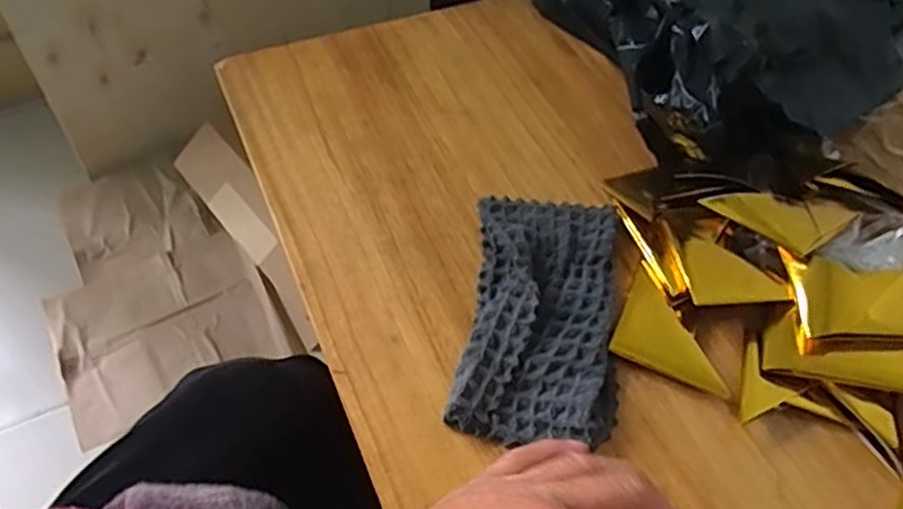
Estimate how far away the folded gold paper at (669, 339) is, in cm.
47.0
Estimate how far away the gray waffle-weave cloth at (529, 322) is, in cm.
46.9
